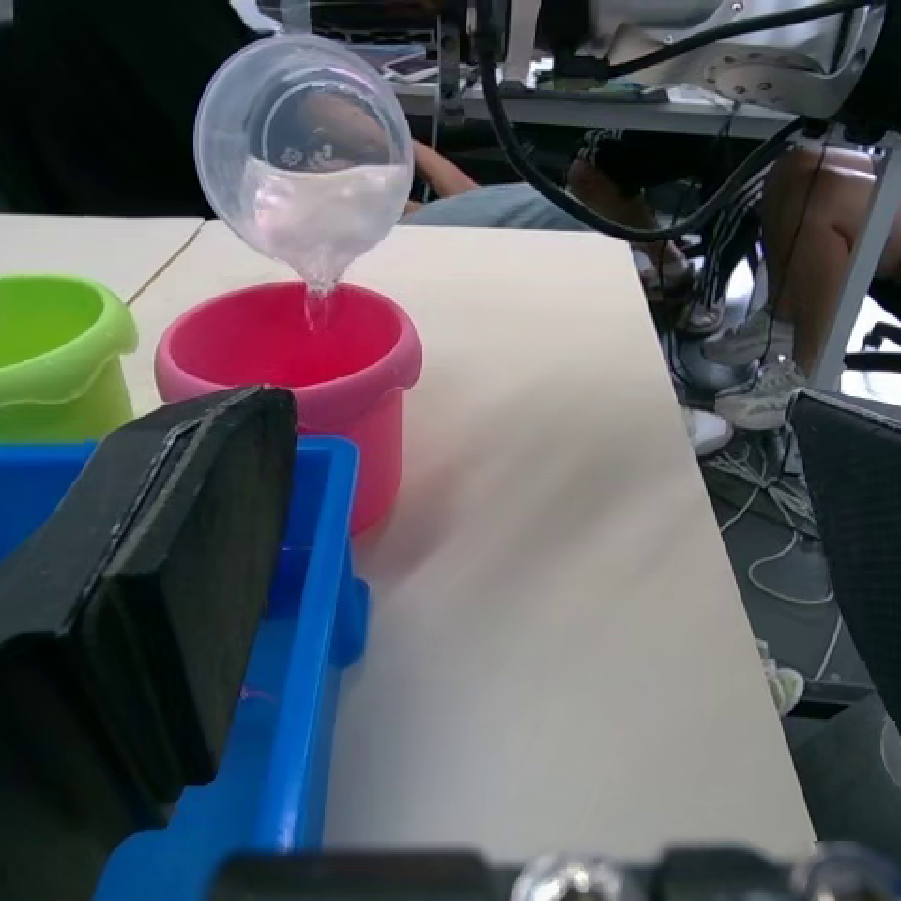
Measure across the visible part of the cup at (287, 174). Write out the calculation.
True size ≈ 10.0 cm
Opposite edges: (233, 229), (383, 79)
Apparent size = √((383 − 233)² + (229 − 79)²) = 212 px
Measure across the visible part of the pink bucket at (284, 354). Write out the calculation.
True size ≈ 10.8 cm
Opposite edges: (208, 301), (400, 435)
Apparent size = √((400 − 208)² + (435 − 301)²) = 234 px
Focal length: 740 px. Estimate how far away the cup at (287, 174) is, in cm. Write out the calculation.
Distance = focal length × true size ÷ apparent size = 740 × 10.0 ÷ 212 = 34.9 cm
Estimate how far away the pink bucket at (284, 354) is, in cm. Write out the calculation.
Distance = focal length × true size ÷ apparent size = 740 × 10.8 ÷ 234 = 34.2 cm
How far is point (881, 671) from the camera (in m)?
0.079
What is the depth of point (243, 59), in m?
0.313
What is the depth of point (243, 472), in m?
0.076
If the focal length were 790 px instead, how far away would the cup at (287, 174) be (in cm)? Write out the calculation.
Distance = focal length × true size ÷ apparent size = 790 × 10.0 ÷ 212 = 37.3 cm
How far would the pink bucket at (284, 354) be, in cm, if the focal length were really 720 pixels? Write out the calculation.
Distance = focal length × true size ÷ apparent size = 720 × 10.8 ÷ 234 = 33.2 cm
